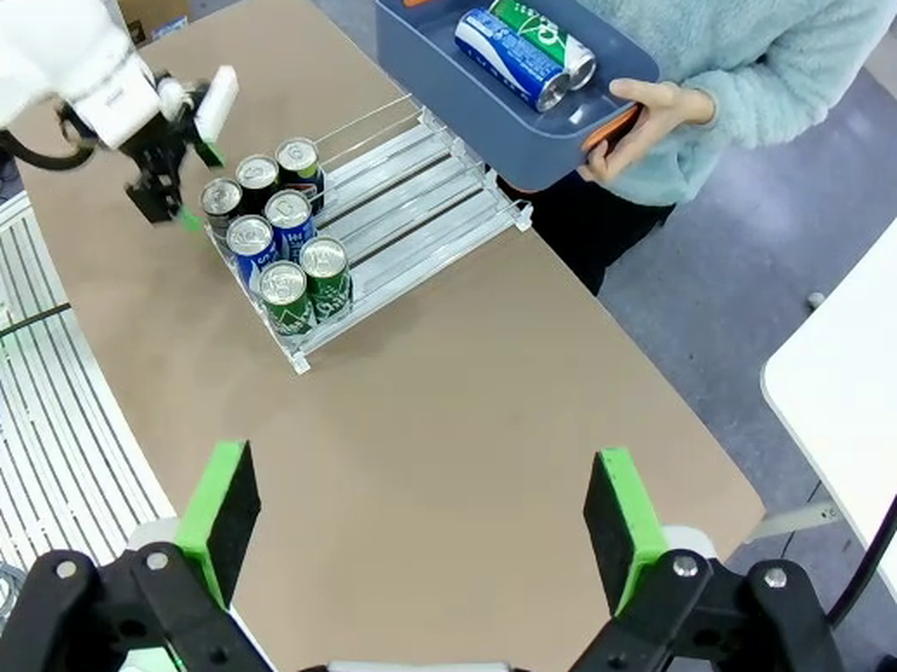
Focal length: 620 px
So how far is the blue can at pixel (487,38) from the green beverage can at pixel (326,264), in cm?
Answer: 31.9
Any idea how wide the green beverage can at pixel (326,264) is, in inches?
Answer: 1.9
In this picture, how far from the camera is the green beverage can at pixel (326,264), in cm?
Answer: 66.3
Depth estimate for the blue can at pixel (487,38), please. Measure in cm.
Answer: 68.2
